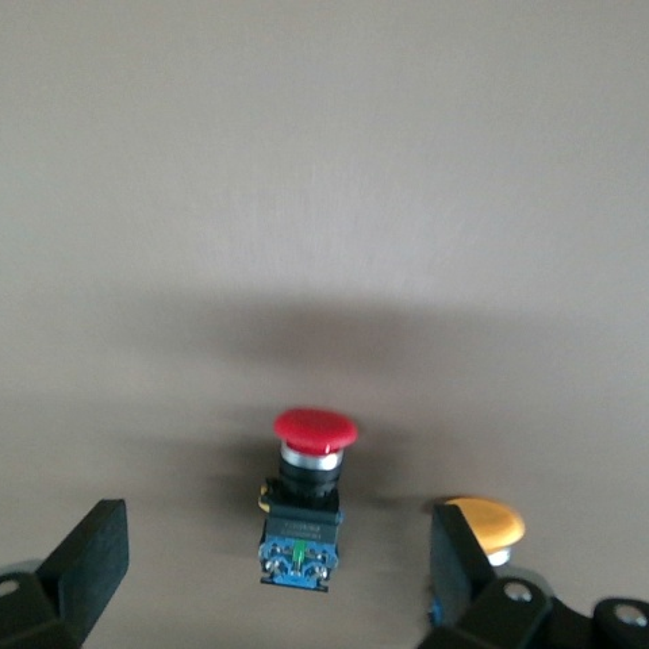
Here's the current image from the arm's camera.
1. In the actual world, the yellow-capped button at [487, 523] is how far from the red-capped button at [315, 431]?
It comes to 8.7 centimetres.
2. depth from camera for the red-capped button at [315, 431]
Estimated at 21.6 centimetres.
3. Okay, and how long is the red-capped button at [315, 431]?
close to 3.5 centimetres
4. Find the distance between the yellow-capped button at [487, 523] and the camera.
It's roughly 22.7 centimetres from the lens.
